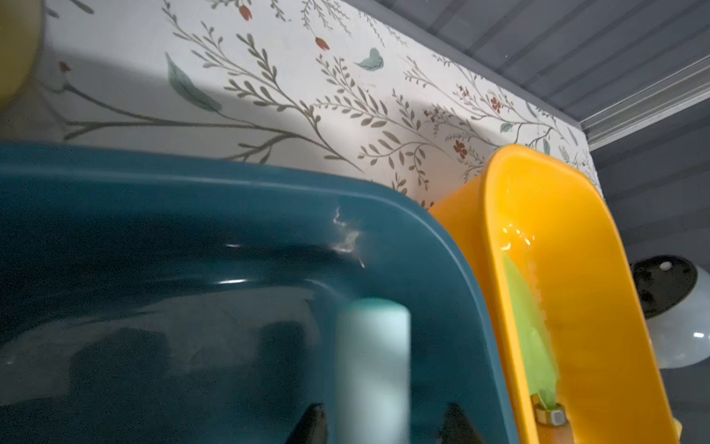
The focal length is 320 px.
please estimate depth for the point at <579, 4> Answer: Somewhere near 29 cm.
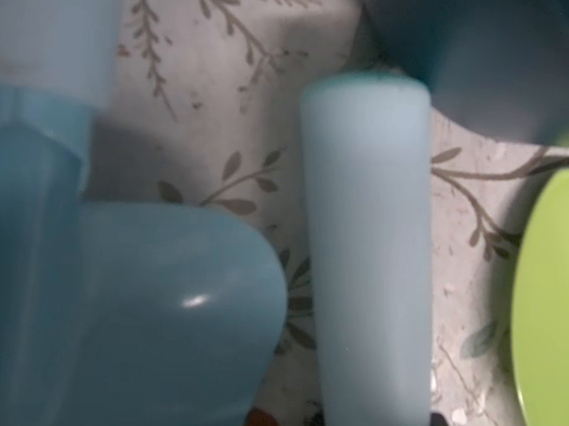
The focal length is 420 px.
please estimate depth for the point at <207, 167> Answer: Somewhere near 9 cm.
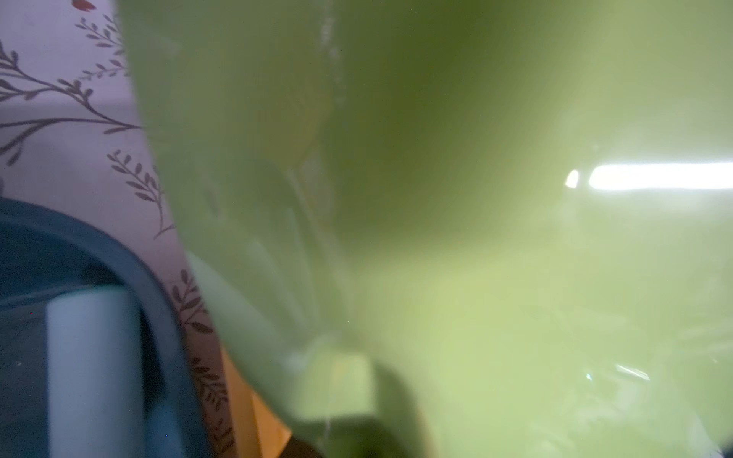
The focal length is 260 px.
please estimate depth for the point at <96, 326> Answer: Somewhere near 10 cm.
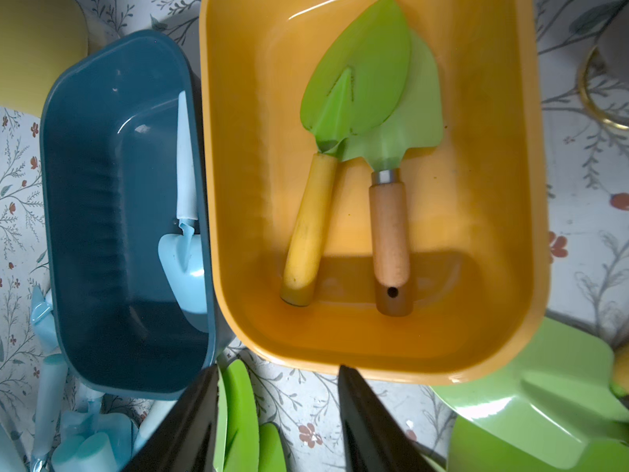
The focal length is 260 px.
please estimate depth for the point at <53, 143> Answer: Somewhere near 20 cm.
